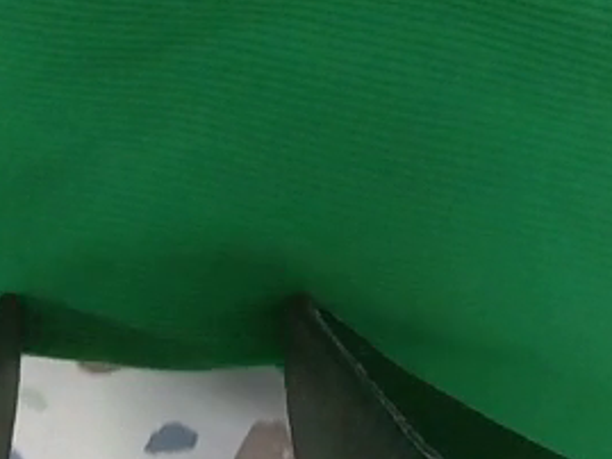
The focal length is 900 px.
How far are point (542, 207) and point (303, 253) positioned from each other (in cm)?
3.6

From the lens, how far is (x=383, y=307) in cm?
14.7

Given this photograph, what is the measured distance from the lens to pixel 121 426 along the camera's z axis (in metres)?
0.185

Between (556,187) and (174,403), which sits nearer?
(556,187)

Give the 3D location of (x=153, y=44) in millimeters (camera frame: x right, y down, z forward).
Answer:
(-23, -27, 130)

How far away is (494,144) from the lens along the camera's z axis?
135 millimetres

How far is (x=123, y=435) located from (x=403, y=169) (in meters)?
0.089

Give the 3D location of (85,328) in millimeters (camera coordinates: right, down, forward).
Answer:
(-39, 18, 155)

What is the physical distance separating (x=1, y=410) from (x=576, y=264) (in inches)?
3.48

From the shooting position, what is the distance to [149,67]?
13.2 centimetres

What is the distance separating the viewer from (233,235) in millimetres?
143

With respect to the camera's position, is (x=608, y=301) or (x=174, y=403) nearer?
(x=608, y=301)

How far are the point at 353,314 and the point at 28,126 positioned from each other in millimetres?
60

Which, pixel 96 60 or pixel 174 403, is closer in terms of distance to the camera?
pixel 96 60

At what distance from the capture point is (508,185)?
0.137m

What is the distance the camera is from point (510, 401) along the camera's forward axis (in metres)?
0.154

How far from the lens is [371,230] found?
0.141 metres

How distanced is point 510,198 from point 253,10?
0.153ft

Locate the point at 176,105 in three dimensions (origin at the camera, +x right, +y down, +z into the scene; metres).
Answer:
(-0.020, -0.019, 0.134)

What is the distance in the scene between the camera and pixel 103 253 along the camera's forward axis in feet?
0.479
